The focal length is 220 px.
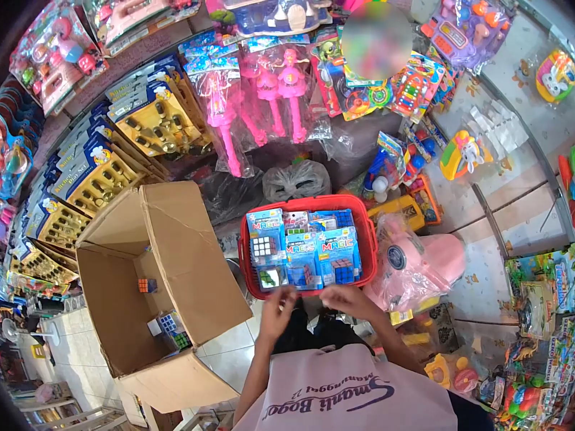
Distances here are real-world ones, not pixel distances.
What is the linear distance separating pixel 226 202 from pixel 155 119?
2.008ft

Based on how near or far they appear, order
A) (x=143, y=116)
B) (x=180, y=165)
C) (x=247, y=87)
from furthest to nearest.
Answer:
(x=180, y=165) > (x=247, y=87) > (x=143, y=116)

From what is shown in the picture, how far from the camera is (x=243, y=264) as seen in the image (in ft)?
2.13

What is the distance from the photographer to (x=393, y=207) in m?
1.06

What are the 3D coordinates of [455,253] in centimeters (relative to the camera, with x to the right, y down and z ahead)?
(78.9, 17.4, 80.8)

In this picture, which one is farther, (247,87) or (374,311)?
(247,87)

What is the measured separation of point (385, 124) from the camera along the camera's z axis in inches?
35.54

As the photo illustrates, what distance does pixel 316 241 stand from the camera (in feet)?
2.04

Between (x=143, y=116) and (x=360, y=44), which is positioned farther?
(x=143, y=116)

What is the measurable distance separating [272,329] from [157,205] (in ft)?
1.35

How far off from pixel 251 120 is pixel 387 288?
2.559 ft

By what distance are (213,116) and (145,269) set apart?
666mm

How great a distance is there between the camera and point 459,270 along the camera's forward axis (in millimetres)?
803

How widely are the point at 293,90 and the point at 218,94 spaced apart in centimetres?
19.9

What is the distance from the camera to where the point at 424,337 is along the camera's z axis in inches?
36.18

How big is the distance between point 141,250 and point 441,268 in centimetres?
127.4

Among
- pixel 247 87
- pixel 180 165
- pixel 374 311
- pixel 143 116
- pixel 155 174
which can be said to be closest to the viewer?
pixel 374 311

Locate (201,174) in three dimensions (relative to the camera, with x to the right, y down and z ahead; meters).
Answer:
(-0.455, -0.218, 1.095)

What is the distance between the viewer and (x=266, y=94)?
58.1 cm

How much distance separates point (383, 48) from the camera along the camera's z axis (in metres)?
0.43

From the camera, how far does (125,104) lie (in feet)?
1.38

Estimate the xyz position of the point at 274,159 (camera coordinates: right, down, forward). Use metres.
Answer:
(-0.085, -0.368, 1.416)
